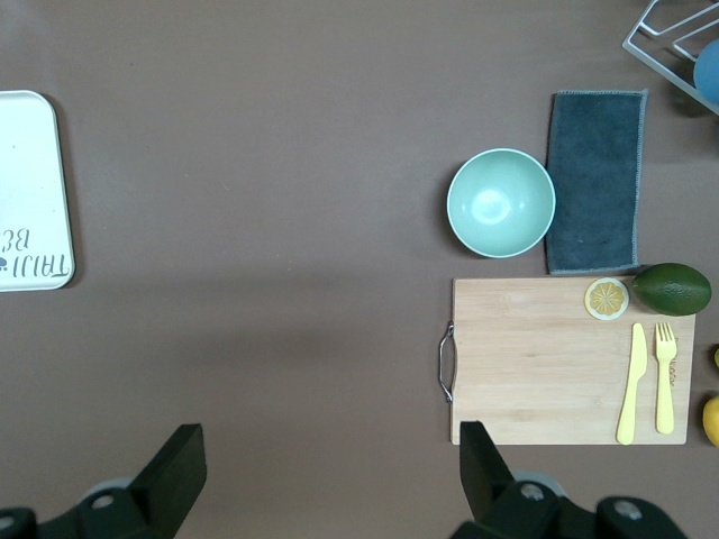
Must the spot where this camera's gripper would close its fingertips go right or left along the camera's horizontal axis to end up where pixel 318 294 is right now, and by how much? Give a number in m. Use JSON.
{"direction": "left", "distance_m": 0.049}

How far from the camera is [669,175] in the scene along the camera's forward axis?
1.887 feet

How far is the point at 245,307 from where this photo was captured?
605 millimetres

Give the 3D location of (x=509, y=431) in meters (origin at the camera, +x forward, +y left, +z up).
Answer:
(0.608, -0.207, -0.226)

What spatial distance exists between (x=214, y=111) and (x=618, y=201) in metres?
0.554

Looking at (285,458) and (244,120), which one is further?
(285,458)

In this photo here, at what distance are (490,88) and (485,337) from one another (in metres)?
0.332

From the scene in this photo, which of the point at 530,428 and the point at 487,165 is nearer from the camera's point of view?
the point at 487,165

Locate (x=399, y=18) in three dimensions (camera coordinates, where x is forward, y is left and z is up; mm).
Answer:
(558, -48, 327)

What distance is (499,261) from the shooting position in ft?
1.946

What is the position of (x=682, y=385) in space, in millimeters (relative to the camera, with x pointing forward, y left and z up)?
(598, -445, -159)

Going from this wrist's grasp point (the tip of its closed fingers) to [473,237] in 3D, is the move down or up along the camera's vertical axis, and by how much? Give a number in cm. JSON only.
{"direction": "up", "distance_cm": 10.4}

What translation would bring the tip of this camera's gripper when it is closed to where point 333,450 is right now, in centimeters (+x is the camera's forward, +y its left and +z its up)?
(46.3, 3.1, -20.0)

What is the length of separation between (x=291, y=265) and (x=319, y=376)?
0.532ft

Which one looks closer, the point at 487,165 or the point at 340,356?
the point at 487,165

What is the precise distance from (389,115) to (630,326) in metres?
0.435

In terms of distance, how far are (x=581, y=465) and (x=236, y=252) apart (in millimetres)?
575

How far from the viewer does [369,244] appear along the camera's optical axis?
0.593m

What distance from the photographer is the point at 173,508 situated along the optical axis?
0.407ft

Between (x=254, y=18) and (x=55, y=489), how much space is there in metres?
0.731

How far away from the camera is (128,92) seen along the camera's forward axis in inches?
22.65

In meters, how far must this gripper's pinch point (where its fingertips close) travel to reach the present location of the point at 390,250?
0.441

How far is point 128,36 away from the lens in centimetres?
56.7

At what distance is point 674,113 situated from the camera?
56.7 cm

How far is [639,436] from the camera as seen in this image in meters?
0.605
